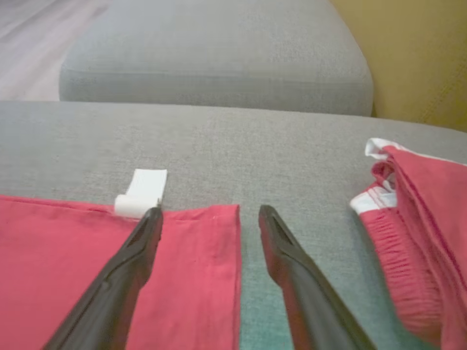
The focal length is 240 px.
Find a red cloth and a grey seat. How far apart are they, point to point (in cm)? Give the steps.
Red cloth: pixel (437, 208), depth ≈ 11.2 cm
Grey seat: pixel (248, 54), depth ≈ 36.9 cm
Offset in the image plane ≈ 23.0 cm
Depth offset = 36.9 − 11.2 = 25.7 cm
Distance = √(offset in the image plane² + depth offset²) = √(23.0² + 25.7²) = 34.5 cm
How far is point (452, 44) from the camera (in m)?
0.288
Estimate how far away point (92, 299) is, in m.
0.064
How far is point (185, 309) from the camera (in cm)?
12.4
